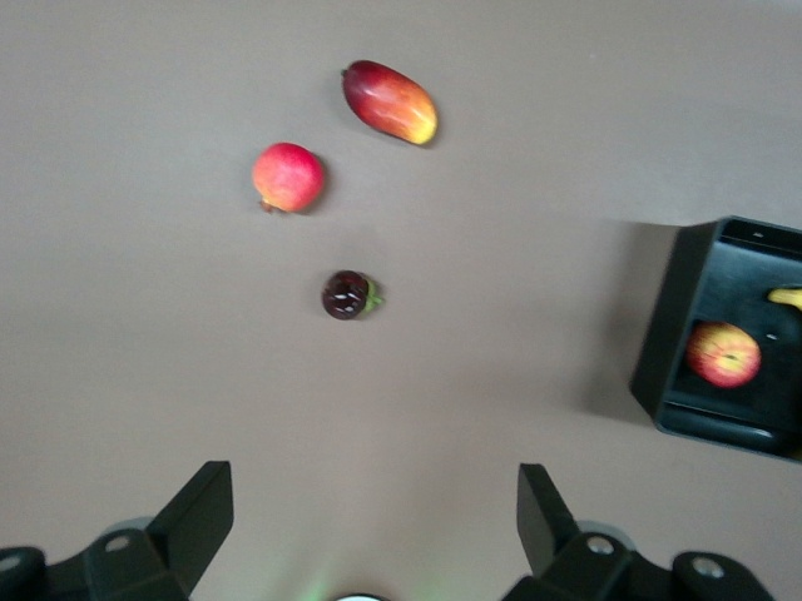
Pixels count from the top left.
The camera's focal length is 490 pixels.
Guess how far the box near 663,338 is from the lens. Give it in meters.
about 0.563 m
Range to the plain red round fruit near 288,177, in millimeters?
about 549 mm
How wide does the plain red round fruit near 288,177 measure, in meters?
about 0.082 m
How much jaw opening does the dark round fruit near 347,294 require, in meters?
about 0.069 m
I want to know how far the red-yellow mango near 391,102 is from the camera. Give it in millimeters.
about 542 mm
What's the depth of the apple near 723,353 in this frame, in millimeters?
about 545 mm
